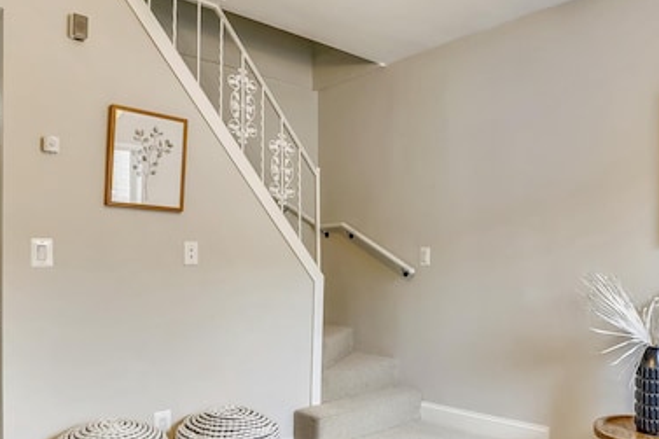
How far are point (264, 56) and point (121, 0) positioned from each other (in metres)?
1.69

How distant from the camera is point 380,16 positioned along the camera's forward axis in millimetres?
3231

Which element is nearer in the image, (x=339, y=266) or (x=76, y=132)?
(x=76, y=132)

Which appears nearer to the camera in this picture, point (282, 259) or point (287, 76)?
point (282, 259)

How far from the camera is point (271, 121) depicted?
4.31 meters

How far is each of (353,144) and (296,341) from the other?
1.69 meters

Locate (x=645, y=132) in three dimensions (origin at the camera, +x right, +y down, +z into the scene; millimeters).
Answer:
(1576, -429, 2619)

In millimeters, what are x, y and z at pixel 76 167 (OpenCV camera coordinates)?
(-1129, -224, 2532)

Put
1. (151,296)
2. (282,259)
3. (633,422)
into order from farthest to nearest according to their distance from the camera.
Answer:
(282,259)
(151,296)
(633,422)

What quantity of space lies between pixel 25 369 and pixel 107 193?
0.85 meters

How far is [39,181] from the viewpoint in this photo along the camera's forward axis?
8.00 feet

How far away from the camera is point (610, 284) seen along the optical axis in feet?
8.70

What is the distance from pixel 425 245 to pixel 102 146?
6.72ft

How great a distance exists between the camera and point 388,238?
3869mm

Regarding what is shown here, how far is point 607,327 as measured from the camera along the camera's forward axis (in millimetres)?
2686

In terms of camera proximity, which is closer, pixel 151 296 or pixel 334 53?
pixel 151 296

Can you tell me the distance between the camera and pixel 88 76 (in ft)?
8.54

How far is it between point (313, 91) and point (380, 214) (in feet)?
4.24

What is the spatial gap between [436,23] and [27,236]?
8.10ft

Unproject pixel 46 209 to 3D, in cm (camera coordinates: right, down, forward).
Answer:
(-122, -3, 244)

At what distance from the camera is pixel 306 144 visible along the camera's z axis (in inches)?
179

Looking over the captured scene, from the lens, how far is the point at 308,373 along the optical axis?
130 inches

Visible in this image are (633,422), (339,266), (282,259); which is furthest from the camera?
(339,266)
